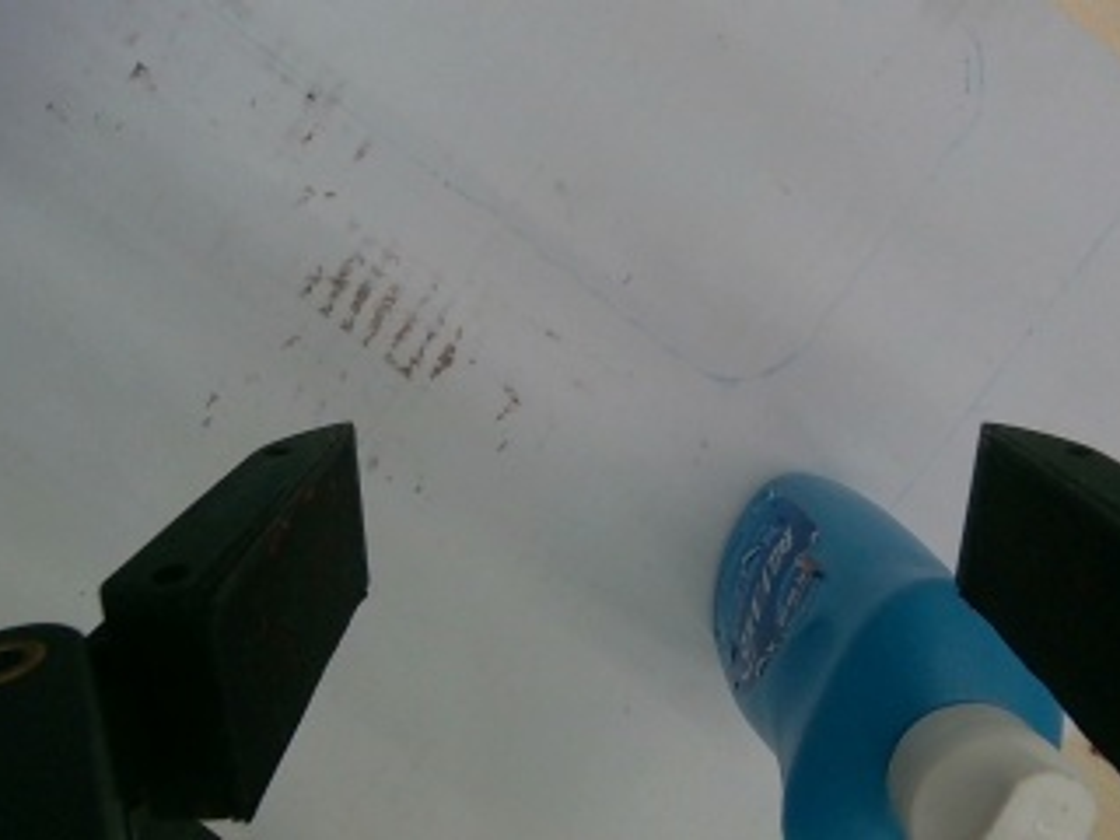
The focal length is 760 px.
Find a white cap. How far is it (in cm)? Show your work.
Position in the image: (985, 785)
Opposite edges: (890, 771), (1072, 771)
Apparent size = 1072 − 890 = 182 px
True size ≈ 3.1 cm
Depth = focal length × true size ÷ apparent size = 760 × 3.1 ÷ 182 = 12.9 cm
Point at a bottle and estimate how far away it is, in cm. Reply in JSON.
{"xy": [894, 701], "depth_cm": 15.7}
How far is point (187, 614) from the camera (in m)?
0.063
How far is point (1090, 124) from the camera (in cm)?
30.7
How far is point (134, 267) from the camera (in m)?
0.330
